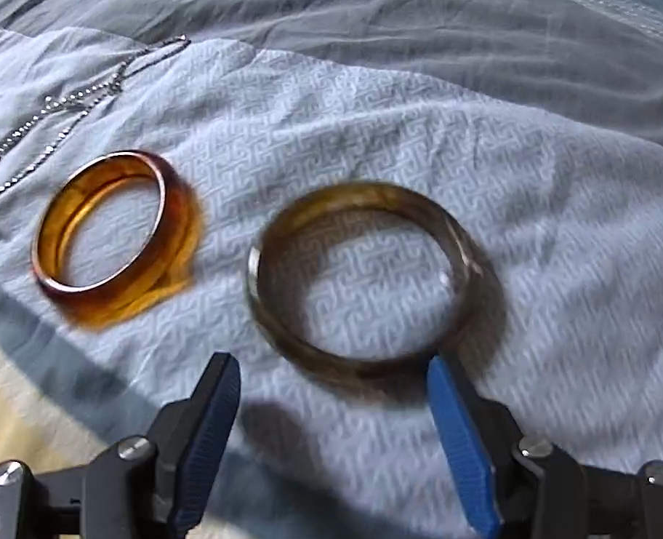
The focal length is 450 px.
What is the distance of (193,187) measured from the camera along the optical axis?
17.6 centimetres

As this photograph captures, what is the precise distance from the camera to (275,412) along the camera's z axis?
5.02 inches

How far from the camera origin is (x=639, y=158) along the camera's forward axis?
16.5cm

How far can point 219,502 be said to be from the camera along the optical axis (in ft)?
0.378

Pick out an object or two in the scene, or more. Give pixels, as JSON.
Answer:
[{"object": "amber bangle", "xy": [120, 238]}, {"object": "grey-brown bangle", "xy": [366, 279]}]

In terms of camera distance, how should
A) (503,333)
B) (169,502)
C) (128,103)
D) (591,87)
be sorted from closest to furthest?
(169,502) → (503,333) → (591,87) → (128,103)

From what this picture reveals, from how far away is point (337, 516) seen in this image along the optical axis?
11.1 centimetres

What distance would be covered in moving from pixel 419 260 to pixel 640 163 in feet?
0.393

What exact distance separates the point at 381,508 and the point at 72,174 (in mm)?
185

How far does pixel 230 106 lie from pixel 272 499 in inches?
6.72

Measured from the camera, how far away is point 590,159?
16.6cm

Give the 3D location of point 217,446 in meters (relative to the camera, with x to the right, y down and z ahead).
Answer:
(-0.027, 0.043, 0.099)

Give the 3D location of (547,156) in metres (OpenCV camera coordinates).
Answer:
(0.091, -0.047, 0.169)

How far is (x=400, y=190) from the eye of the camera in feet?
0.524

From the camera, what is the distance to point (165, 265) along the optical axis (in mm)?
158

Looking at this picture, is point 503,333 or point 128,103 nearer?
point 503,333

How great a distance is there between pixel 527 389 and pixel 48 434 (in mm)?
163

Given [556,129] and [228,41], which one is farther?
[228,41]
